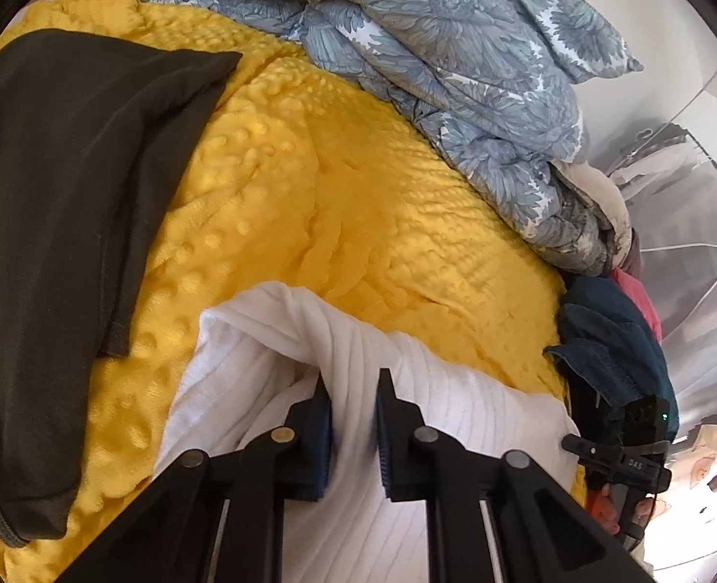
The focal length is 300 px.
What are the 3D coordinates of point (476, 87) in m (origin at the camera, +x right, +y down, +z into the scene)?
(0.135, -0.234, 0.263)

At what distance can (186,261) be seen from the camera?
5.23 inches

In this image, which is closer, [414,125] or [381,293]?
[381,293]

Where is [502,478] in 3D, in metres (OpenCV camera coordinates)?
(0.038, 0.049, 0.061)

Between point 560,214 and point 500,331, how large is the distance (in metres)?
0.341

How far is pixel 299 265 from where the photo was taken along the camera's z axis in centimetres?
17.0

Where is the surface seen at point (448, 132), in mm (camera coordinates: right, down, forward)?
(120, -215, 347)

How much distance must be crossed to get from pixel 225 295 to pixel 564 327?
0.521 metres

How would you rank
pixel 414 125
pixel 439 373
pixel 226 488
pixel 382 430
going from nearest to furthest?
pixel 226 488 < pixel 382 430 < pixel 439 373 < pixel 414 125

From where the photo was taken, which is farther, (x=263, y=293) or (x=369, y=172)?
(x=369, y=172)

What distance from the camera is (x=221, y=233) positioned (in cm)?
14.8

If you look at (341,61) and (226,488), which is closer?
(226,488)

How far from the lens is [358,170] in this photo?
0.831ft

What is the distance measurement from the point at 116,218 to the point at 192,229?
0.042 metres

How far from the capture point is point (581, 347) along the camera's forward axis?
1.182ft

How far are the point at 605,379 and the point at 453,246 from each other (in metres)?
0.344

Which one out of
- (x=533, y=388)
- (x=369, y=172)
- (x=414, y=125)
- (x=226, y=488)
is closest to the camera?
(x=226, y=488)

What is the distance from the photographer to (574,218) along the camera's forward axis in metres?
0.454

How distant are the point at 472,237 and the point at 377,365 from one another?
27.9 centimetres

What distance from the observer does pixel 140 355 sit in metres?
0.108

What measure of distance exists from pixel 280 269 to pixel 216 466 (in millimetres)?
113

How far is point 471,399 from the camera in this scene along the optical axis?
15.8 centimetres

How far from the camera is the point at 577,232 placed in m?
0.425
